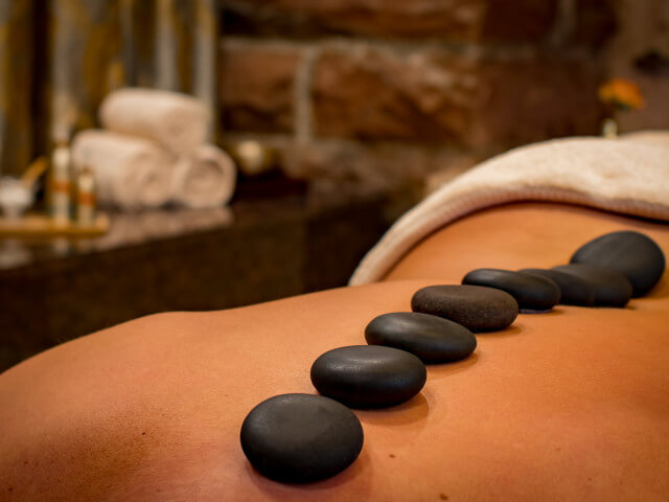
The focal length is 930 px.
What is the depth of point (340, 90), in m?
1.568
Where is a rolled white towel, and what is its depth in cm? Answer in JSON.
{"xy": [157, 117], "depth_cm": 129.1}
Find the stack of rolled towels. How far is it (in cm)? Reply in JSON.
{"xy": [154, 153], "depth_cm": 128.4}
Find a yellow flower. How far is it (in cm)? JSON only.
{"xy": [621, 94], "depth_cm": 142.6}
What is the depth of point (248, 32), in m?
1.586
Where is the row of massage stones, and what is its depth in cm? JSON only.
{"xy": [430, 341], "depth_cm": 60.3}
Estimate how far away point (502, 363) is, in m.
0.601
